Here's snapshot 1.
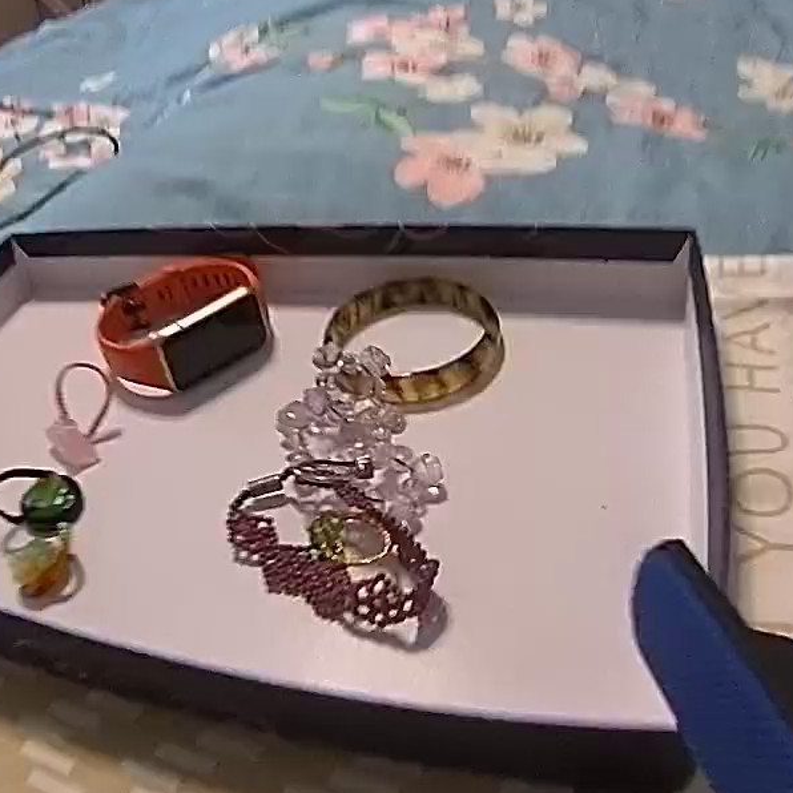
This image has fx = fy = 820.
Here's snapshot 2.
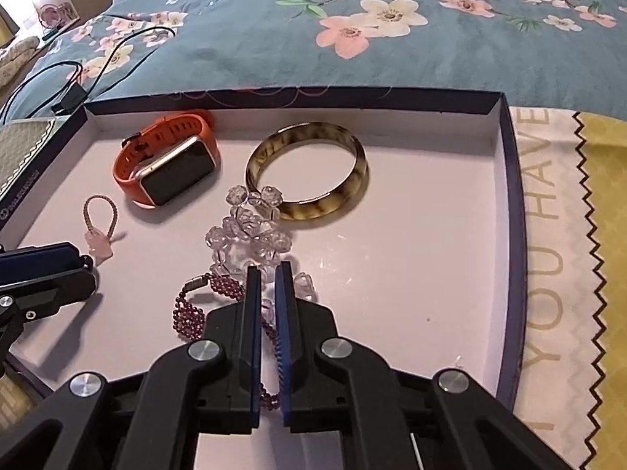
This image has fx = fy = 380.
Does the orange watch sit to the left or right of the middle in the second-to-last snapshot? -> Left
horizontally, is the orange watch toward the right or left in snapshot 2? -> Left
